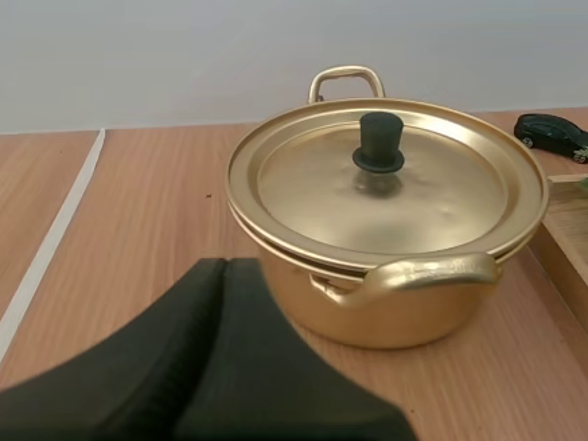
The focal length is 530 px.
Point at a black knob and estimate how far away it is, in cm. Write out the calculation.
Pixel: (378, 156)
Edge pixels: (378, 112), (378, 172)
Size in the image = 172 - 112 = 60 px
Real size: about 3.2 cm
Distance from the camera = focal length * real size / size in the image = 530 * 3.2 / 60 = 28.3 cm
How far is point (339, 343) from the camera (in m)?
0.276
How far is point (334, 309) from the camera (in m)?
0.245
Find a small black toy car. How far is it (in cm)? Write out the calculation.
Pixel: (552, 133)
Edge pixels: (553, 151), (563, 118)
Size in the image = sqrt((563 - 553)^2 + (151 - 118)^2) = 34 px
Real size: about 2.9 cm
Distance from the camera = focal length * real size / size in the image = 530 * 2.9 / 34 = 45.2 cm
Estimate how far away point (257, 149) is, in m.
0.314
